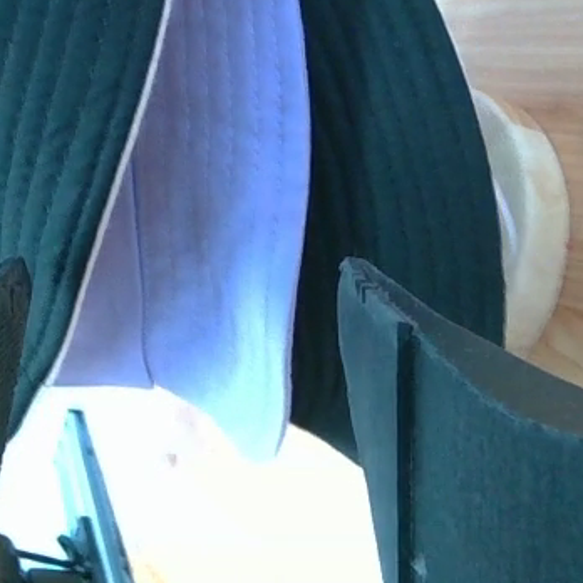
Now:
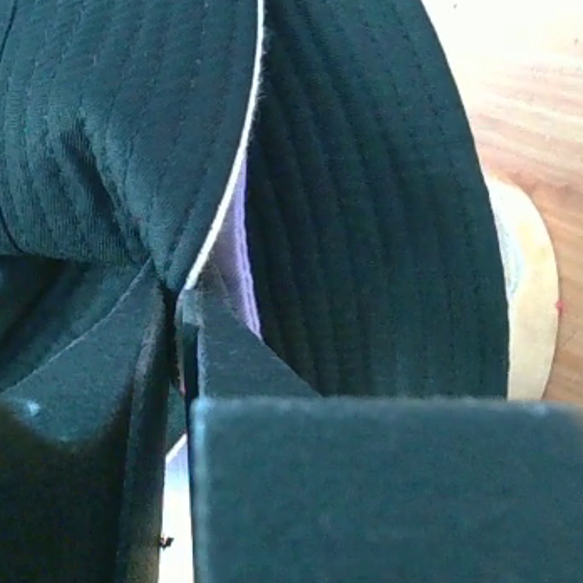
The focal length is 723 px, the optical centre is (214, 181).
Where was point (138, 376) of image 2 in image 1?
on the gripper
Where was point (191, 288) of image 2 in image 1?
moved
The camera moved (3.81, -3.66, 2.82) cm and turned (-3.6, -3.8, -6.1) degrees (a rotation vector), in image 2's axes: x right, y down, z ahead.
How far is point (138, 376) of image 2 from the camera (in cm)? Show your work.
Match in image 1: it moves with the camera, so can't triangulate
Estimated depth ≈ 8.6 cm
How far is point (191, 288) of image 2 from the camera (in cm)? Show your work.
Match in image 1: it moved, so can't triangulate
Estimated depth ≈ 12.1 cm
